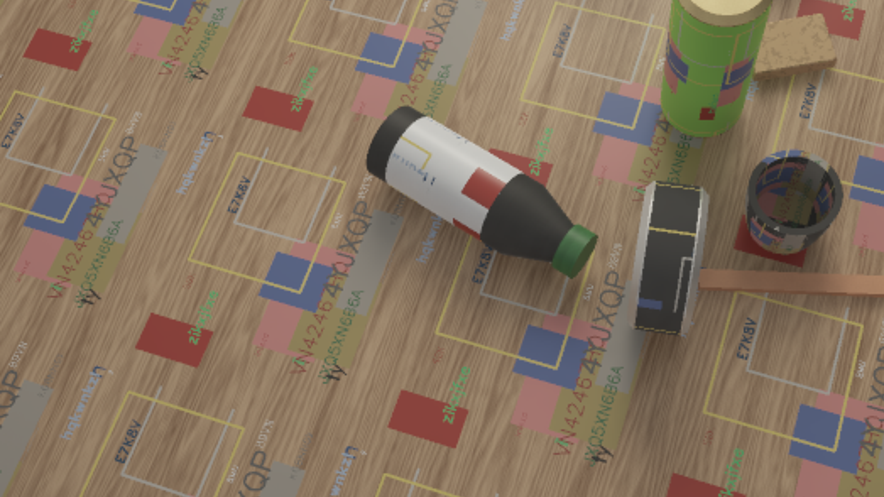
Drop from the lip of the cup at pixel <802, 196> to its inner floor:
1.4 inches
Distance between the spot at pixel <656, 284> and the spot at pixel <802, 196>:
5.6 inches
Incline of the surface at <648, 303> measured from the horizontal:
58°
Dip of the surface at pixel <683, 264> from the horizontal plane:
24°
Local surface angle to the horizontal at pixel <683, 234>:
2°
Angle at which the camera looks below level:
67°
